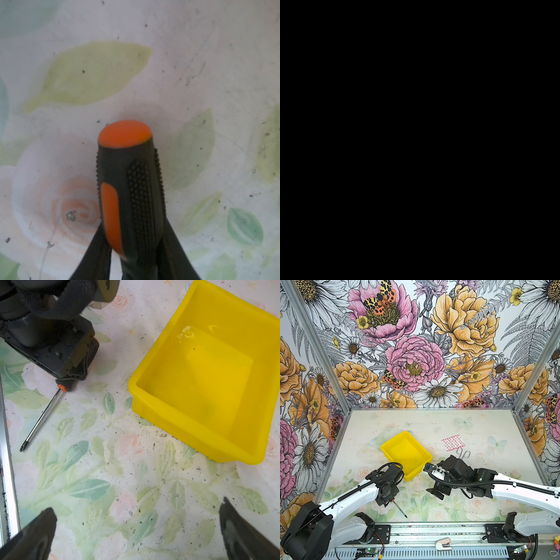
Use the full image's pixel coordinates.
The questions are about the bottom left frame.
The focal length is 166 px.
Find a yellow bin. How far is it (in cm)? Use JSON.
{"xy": [208, 441], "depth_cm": 19.4}
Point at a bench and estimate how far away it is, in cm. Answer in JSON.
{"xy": [110, 470], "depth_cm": 23.5}
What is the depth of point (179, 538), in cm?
21.8
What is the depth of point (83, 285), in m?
0.099
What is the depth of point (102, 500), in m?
0.222
